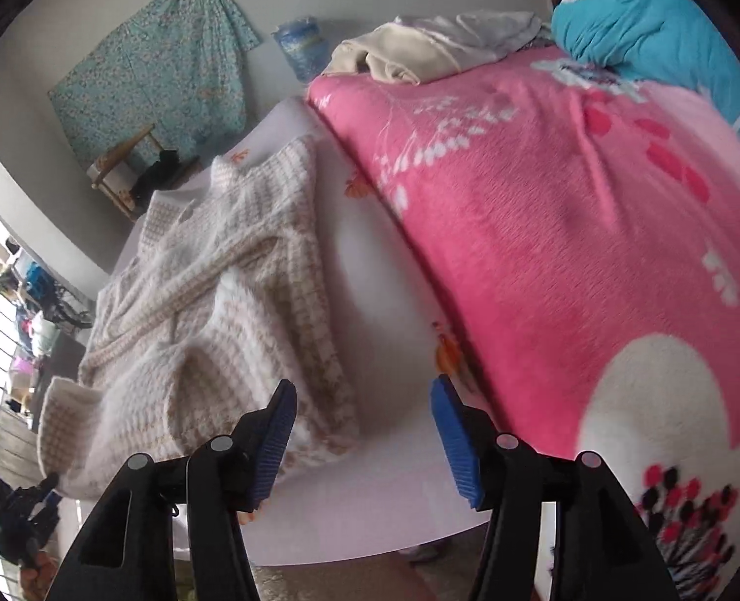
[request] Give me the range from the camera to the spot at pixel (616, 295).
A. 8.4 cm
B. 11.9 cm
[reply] B
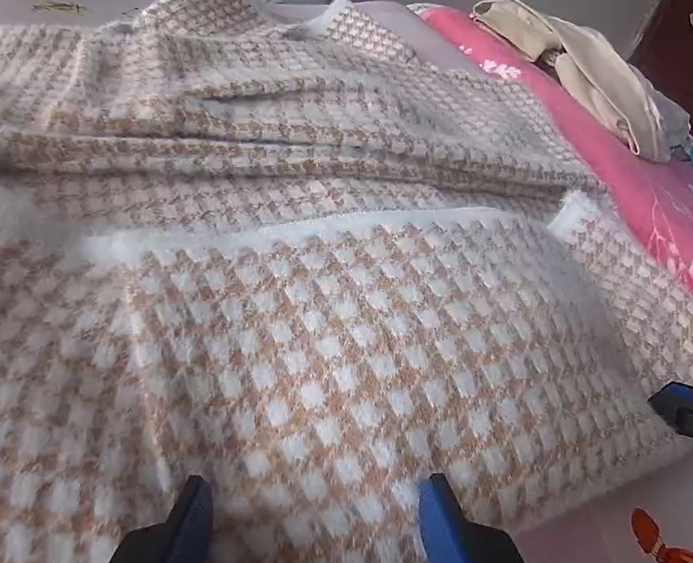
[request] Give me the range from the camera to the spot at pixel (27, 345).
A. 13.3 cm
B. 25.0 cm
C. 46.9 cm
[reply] A
